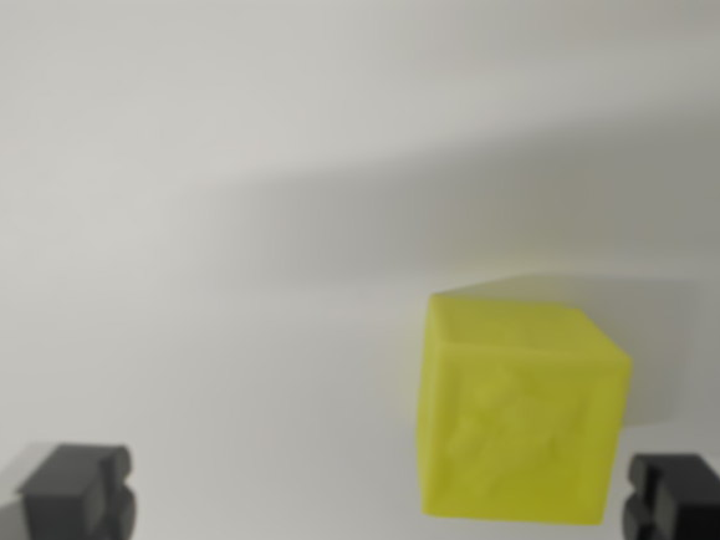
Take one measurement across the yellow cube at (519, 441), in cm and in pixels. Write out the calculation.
Physical size: about 7.1 cm
Edges: (513, 519), (532, 302)
Size in the image = sqrt((532 - 513)^2 + (519 - 302)^2) = 218 px
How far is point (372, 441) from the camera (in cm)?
23.8
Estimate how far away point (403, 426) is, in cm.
23.7
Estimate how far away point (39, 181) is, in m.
0.211
